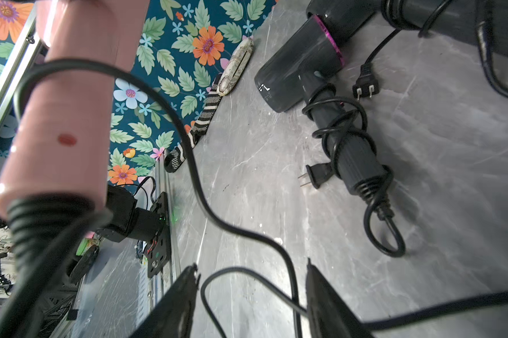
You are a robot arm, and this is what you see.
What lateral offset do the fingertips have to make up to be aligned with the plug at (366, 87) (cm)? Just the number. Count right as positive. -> +14.1
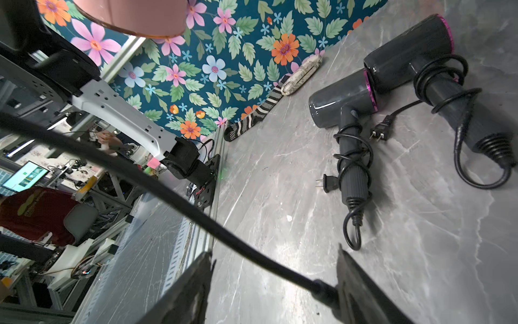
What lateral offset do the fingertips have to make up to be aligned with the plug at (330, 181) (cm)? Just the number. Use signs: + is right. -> +10.1
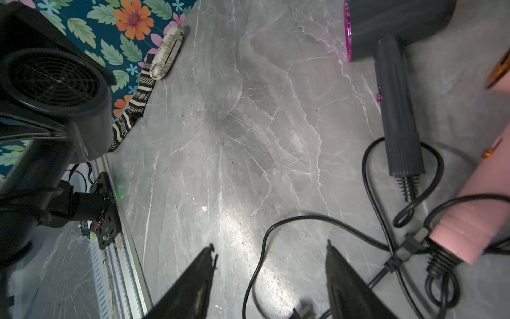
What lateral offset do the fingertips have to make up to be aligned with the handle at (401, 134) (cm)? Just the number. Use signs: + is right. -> +15.6
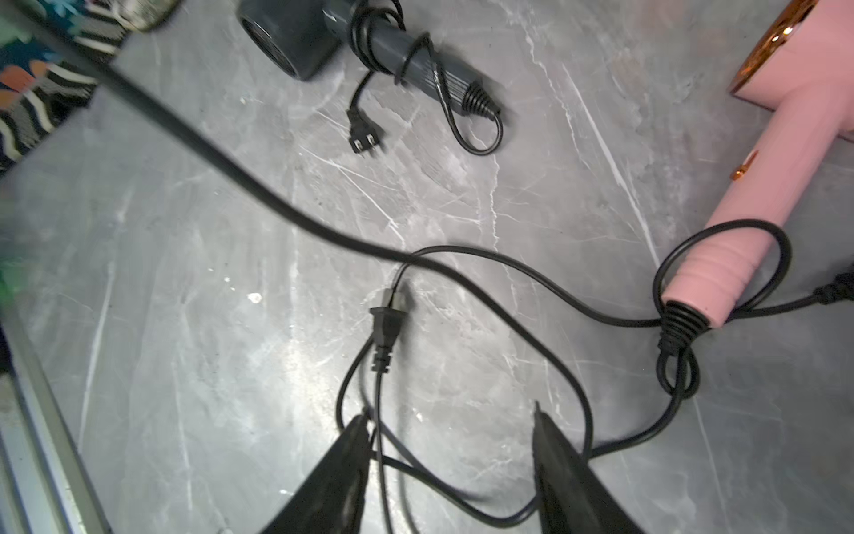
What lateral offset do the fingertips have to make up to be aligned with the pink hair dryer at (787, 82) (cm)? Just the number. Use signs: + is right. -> +23.1
